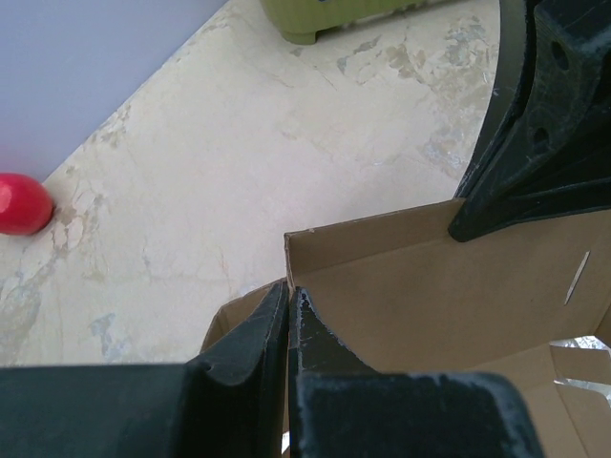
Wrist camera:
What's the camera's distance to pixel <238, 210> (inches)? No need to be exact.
Approximately 17 inches.
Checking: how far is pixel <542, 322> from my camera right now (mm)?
264 millimeters.
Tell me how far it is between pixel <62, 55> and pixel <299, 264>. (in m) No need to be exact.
It comes to 0.49 meters.
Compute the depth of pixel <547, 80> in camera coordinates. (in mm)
Depth: 105 millimeters.
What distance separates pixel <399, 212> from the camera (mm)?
About 164 millimeters.
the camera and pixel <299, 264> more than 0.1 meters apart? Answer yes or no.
Yes.
